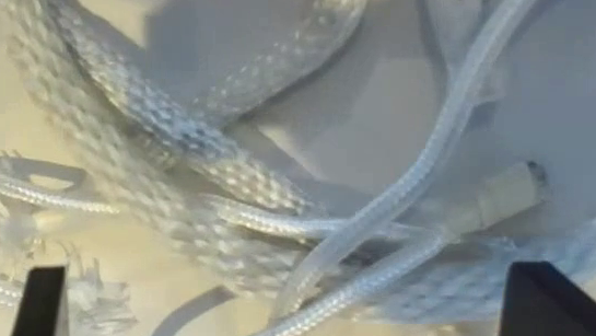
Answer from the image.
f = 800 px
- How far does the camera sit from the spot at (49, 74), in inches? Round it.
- About 9 inches.
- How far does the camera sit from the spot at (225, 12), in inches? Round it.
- About 9 inches.
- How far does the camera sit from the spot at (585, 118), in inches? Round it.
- About 9 inches.
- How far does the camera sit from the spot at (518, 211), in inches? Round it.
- About 9 inches.
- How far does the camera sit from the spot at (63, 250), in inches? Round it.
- About 11 inches.
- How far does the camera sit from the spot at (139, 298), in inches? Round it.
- About 11 inches.
